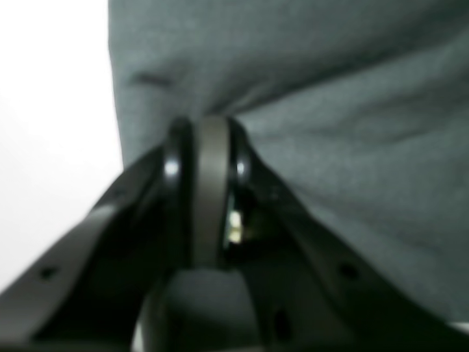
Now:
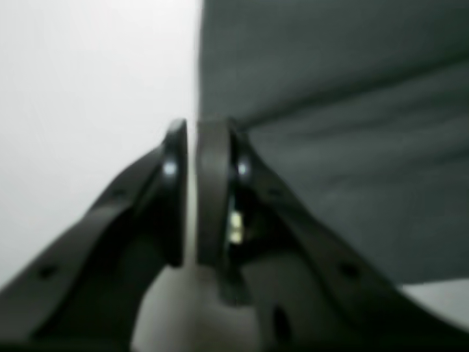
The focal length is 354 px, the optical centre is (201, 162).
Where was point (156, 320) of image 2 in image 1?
out of view
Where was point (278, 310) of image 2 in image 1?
on the gripper
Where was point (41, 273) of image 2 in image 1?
on the gripper
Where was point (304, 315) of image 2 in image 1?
on the gripper
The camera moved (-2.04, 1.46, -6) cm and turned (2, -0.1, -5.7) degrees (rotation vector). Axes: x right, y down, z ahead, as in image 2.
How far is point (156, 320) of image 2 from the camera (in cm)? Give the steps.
Match in image 1: out of view, so can't triangulate
Depth by eye ≈ 18.0 cm
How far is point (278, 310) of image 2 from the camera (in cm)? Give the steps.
Match in image 1: it moves with the camera, so can't triangulate
Depth by eye ≈ 7.9 cm
